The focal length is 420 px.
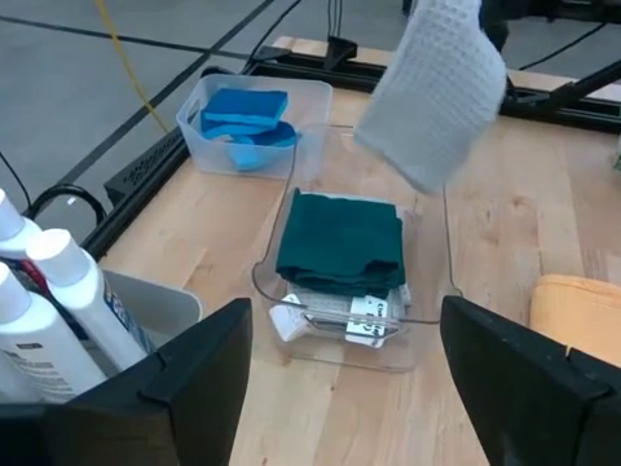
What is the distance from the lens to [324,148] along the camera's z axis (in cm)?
63.4

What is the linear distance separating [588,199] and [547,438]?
600 mm

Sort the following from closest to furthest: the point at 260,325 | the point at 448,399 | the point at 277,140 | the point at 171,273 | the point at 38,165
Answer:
the point at 448,399 < the point at 260,325 < the point at 171,273 < the point at 277,140 < the point at 38,165

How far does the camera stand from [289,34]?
299.4 cm

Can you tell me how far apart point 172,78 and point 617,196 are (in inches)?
98.85

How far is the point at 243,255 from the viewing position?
488mm

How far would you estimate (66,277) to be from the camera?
26.3 cm

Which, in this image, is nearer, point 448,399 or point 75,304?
point 75,304

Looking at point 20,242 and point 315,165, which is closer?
point 20,242

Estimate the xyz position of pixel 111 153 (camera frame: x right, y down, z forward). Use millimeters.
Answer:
(-963, -386, 2015)

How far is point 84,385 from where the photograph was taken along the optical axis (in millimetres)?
298

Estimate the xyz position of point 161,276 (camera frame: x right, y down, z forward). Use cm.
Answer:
(-16.7, 4.8, 46.5)

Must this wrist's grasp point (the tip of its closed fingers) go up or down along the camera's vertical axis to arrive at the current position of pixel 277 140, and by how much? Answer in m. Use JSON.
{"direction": "up", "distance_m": 0.148}

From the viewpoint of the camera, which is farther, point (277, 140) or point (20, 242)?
point (277, 140)

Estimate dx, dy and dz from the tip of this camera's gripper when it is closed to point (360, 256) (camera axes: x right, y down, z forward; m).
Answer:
(0.040, 0.003, 0.300)

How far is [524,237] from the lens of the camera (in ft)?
1.682

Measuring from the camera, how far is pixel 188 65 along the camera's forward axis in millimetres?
2669

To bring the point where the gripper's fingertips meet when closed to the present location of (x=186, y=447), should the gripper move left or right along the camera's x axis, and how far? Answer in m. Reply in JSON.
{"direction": "left", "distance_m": 0.028}

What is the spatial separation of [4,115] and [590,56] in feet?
10.613

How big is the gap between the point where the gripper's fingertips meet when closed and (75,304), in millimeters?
220

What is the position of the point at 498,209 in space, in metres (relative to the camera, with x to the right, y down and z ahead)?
(0.245, -0.031, 0.547)

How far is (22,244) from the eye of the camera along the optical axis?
0.294 metres

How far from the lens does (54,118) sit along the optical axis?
2.237 metres

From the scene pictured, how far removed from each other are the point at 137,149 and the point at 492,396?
2.194m

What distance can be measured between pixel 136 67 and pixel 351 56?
7.626 feet

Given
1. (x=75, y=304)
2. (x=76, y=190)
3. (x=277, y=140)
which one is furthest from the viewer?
(x=76, y=190)

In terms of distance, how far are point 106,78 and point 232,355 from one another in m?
2.933
